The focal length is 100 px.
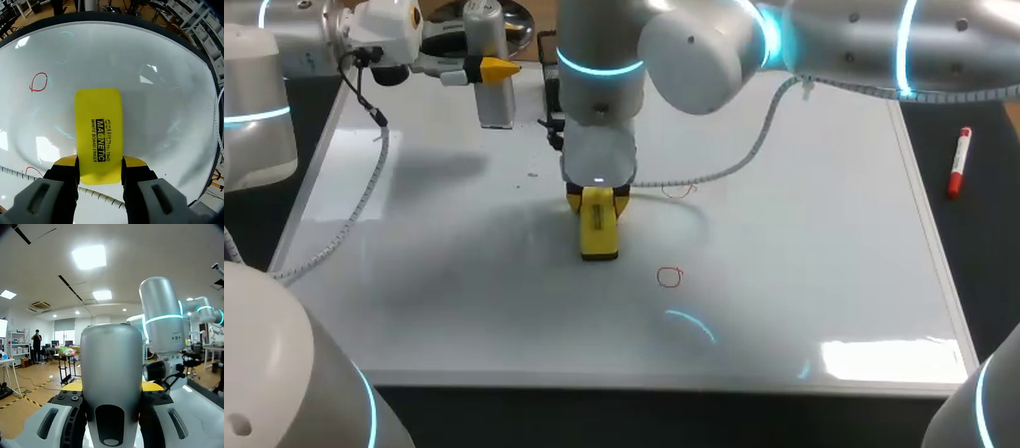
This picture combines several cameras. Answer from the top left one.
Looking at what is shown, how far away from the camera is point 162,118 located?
5.51 inches

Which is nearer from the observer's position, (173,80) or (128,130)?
(128,130)

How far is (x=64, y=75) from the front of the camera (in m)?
0.122

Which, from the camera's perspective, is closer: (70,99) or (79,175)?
(79,175)

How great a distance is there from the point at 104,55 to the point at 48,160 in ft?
0.590

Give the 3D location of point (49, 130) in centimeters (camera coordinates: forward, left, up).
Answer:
(11.2, 8.3, -2.5)

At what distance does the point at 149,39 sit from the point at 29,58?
0.804ft

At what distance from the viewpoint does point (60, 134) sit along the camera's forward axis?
114 millimetres

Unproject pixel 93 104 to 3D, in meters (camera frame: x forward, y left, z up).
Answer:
(0.092, 0.018, 0.007)

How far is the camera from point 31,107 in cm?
10.9

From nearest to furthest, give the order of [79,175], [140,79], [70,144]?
[79,175]
[70,144]
[140,79]

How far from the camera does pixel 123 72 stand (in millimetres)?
137

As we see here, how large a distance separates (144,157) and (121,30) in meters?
0.231

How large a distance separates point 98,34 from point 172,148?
0.791 ft

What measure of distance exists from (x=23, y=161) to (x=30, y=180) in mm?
39

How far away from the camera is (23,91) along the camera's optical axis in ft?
0.356

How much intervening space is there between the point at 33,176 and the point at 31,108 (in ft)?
0.376

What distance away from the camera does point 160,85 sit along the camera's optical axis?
14.5 centimetres

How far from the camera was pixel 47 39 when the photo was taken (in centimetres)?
12.3

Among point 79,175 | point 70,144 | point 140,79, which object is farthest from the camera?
point 140,79

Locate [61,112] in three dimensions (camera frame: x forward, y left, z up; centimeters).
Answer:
(11.7, 6.6, -0.1)

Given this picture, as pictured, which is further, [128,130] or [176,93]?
[176,93]

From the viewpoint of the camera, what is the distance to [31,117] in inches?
4.25
